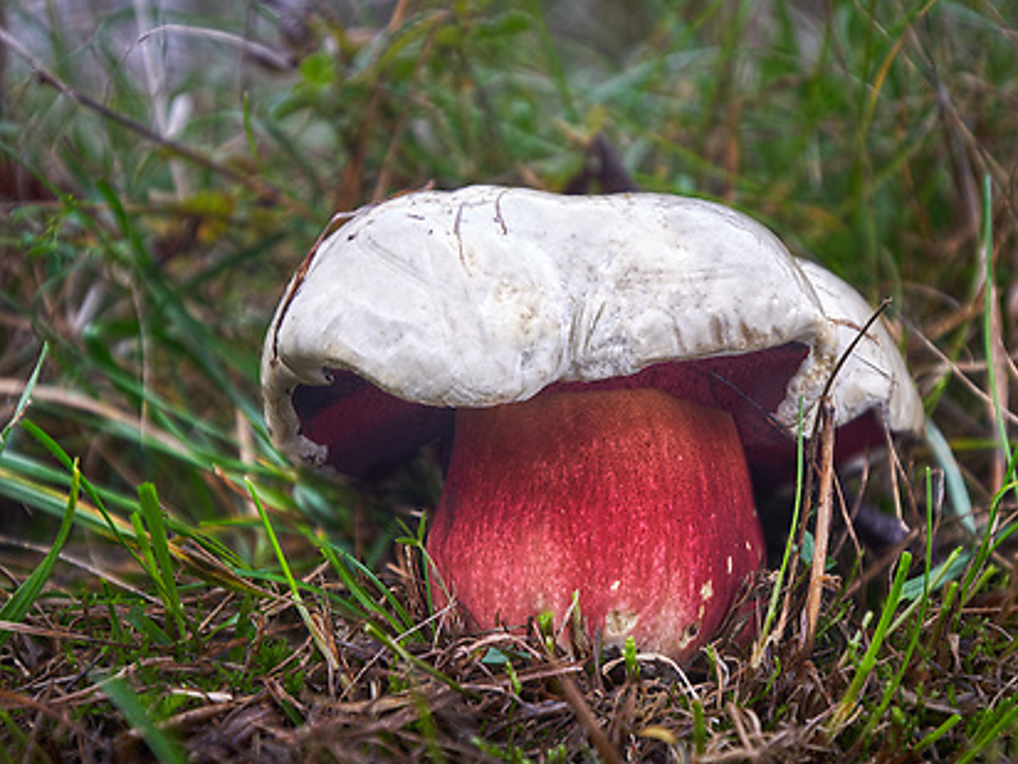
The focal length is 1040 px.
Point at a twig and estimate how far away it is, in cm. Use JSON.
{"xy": [821, 527], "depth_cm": 25.6}
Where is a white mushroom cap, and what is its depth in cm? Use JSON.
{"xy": [564, 305], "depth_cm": 24.2}
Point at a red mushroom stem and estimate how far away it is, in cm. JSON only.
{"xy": [596, 517], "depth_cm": 28.0}
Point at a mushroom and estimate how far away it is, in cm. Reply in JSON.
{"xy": [579, 394], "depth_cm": 28.7}
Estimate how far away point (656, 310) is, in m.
0.238
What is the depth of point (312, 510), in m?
0.352
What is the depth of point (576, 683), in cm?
25.6
